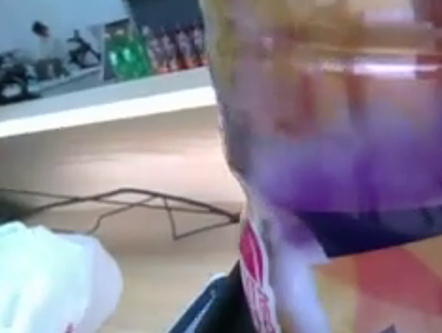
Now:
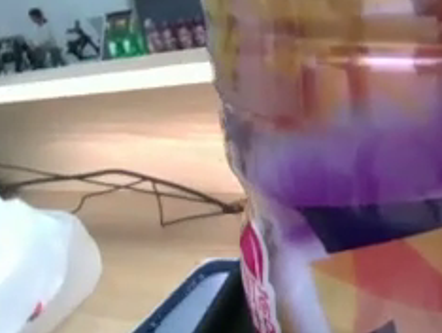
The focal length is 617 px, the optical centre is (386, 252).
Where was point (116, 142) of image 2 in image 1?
[126, 162]
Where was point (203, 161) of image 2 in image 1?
[209, 175]
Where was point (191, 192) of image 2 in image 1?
[200, 204]
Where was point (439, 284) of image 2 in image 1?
moved
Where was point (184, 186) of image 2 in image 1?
[192, 200]
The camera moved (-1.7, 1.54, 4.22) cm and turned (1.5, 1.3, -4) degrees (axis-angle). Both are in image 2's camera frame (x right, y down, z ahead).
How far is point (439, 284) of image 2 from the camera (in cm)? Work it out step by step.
Match in image 1: it moved, so can't triangulate
Estimated depth ≈ 6.7 cm
